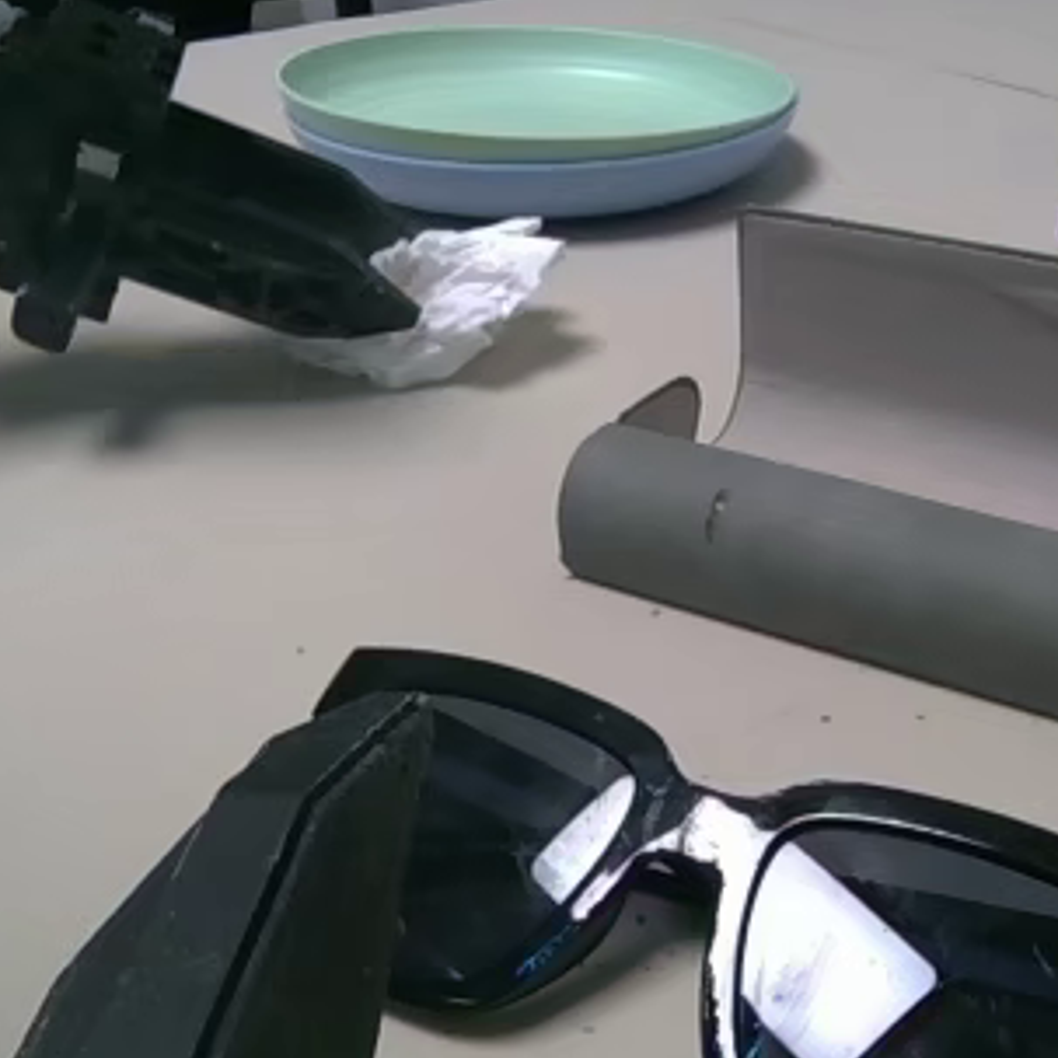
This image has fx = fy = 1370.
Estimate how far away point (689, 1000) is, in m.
0.19
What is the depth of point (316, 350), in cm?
35.5
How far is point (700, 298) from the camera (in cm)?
40.5
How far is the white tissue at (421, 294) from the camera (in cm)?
35.2
